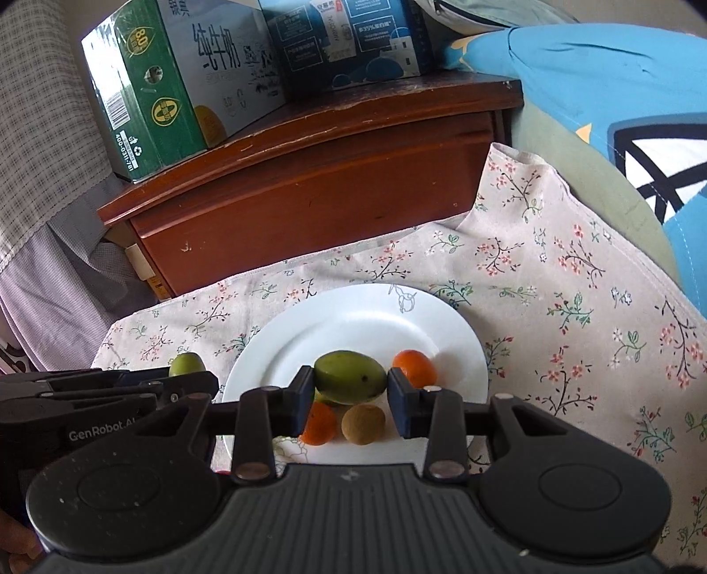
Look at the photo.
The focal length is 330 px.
1. Locate a green mango with one point.
column 349, row 377
2. Going by depth from the camera, is the spot at pixel column 564, row 215 the nearer one relative to the plate at column 353, row 322? (Y/N)
Y
3. Where in the image can you see the brown kiwi?
column 363, row 424
4. At which pixel can you see an orange tangerine, and how far away, in millimetres?
column 414, row 366, 206mm
